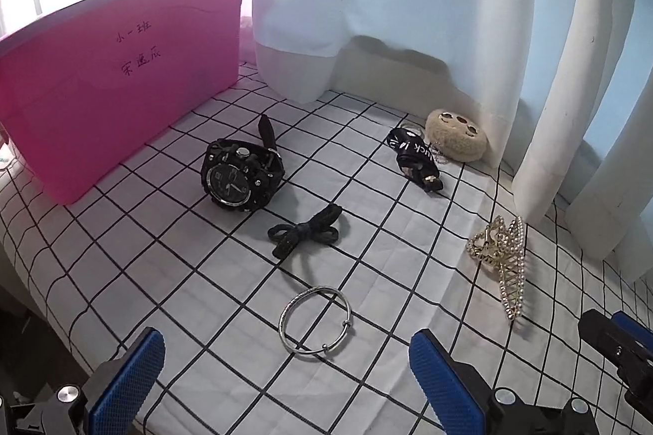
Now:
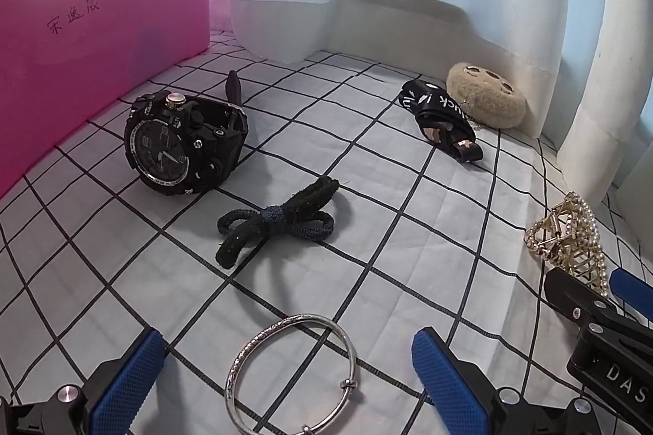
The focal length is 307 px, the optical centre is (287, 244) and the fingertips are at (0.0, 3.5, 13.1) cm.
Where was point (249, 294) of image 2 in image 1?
[289, 274]
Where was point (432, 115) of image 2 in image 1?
[408, 158]
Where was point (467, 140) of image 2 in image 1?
[432, 176]
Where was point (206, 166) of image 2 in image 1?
[260, 196]
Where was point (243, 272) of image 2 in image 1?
[285, 261]
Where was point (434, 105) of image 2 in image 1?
[410, 151]
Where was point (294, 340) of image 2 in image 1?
[316, 300]
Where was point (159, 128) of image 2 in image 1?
[230, 169]
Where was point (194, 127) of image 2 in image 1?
[255, 171]
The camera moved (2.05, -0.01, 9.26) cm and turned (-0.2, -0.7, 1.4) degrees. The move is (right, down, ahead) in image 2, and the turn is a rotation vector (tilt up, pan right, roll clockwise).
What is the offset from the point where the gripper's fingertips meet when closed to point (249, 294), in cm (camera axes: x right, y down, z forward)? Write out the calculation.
In image 1: (289, 274)
Lens distortion: small
Corrected for the turn = (289, 274) rotated by (0.2, 0.7, -1.4) degrees = (293, 273)
Parallax in x = 293 - 249 = 44 px
Pixels from centre = 293 - 287 = 6 px
Depth = (focal length · move right - pixels from centre · move ahead) / parallax = (307 · 2.05 - 6 · 9.26) / 44 = (629.35 - 55.56) / 44 = 573.79 / 44 = 13.0 cm
Right of the camera = (x - centre x) · depth / focal length = (249 - 287) · 13.0 / 307 = -1.6 cm
Down from the camera = (y - centre y) · depth / focal length = (294 - 244) · 13.0 / 307 = 2.1 cm
From the fingertips = (right, down, depth) - fingertips = (-1.6, 2.1, 13.0) - (0.0, 3.5, 13.1) = (-1.6, -1.4, -0.1) cm
Is that point where the fingertips would close? maybe
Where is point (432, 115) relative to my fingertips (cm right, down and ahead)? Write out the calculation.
In image 1: (408, 158)
Lens distortion: too large to triangulate
Estimated depth ≈ 17.4 cm
Right of the camera ≈ 9.6 cm
Down from the camera ≈ -8.5 cm
From the fingertips = (right, down, depth) - fingertips = (9.6, -8.5, 17.4) - (0.0, 3.5, 13.1) = (9.6, -12.0, 4.3) cm
Is that point where the fingertips would close? no
